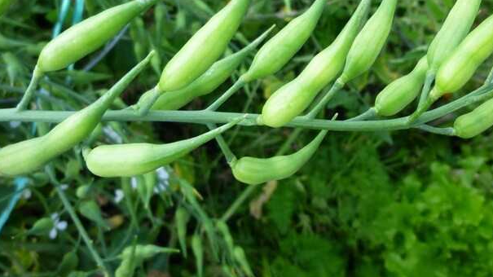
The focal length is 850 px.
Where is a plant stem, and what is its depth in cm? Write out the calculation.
Location: (29, 90)
Edges: (20, 110), (38, 72)
Apparent size = sqrt((38 - 20)^2 + (110 - 72)^2) = 42 px
True size ≈ 1.4 cm
Depth = focal length * true size / apparent size = 850 * 1.4 / 42 = 28.3 cm
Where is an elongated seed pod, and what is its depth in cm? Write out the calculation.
Location: (145, 154)
Edges: (88, 169), (244, 118)
Apparent size = sqrt((244 - 88)^2 + (169 - 118)^2) = 164 px
True size ≈ 5.1 cm
Depth = focal length * true size / apparent size = 850 * 5.1 / 164 = 26.4 cm
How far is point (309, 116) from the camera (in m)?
0.279
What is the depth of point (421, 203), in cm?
58.3
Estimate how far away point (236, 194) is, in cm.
59.4
